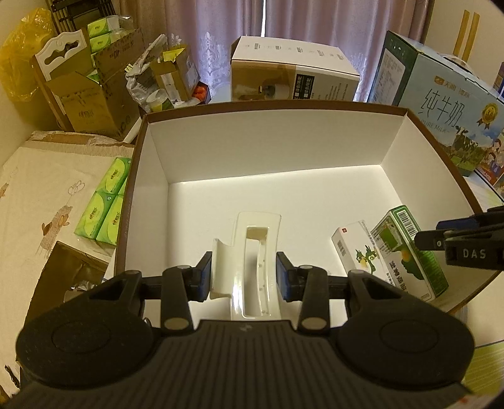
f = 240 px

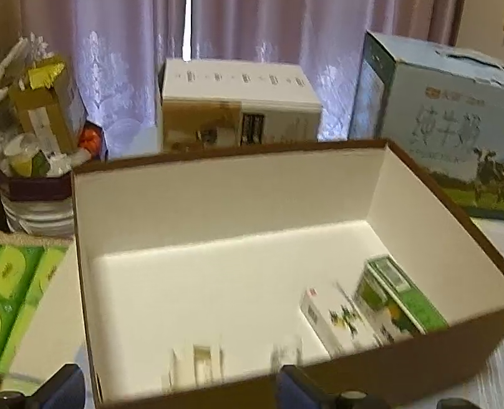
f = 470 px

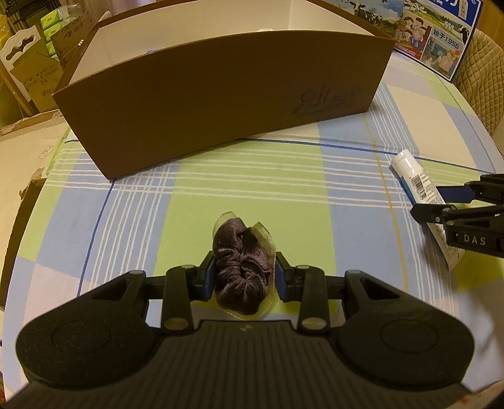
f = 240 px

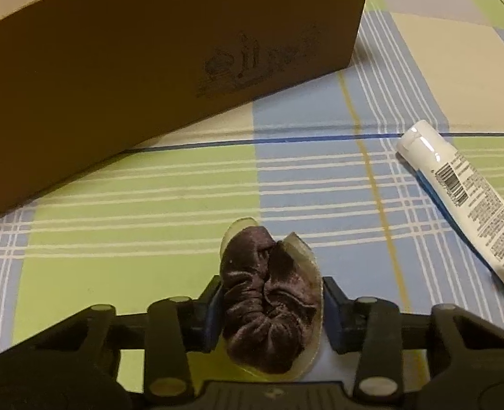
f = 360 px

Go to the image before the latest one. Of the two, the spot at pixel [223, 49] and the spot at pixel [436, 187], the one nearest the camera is the spot at pixel [223, 49].
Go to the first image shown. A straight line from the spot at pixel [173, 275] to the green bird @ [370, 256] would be 9 in long.
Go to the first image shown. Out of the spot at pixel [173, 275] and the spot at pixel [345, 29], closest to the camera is the spot at pixel [173, 275].
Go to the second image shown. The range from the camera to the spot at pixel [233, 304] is 17 in.
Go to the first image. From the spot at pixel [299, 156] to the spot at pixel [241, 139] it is 3 in.
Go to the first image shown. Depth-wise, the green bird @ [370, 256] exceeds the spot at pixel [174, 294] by 6 in.
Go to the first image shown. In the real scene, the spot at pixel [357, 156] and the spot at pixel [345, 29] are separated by 42 in, point to point.
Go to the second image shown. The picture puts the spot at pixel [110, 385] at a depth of 14 in.
